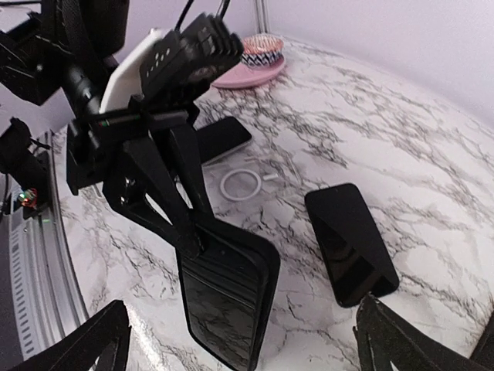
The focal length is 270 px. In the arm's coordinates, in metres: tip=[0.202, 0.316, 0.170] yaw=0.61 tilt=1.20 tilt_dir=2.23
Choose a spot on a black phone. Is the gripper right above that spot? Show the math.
Black phone: pixel (357, 260)
Where the gripper would land: (261, 348)
Error right in the image ≈ 0.102 m
Error up in the image ≈ 0.085 m
Image right, in the arm's axes = (cos(yaw), sin(yaw)) = (cos(0.61), sin(0.61)) = (0.820, 0.573)
Image up, in the arm's axes = (-sin(yaw), cos(yaw)) = (-0.573, 0.820)
Move = error right × image right + error up × image up = 0.102 × (0.820, 0.573) + 0.085 × (-0.573, 0.820) = (0.035, 0.128) m
New position = tip + move = (0.202, 0.316) + (0.035, 0.128) = (0.237, 0.444) m
Length of the move = √(0.035² + 0.128²) = 0.133 m
Lined up (within 0.02 m)? 0.133 ≥ 0.02, so no
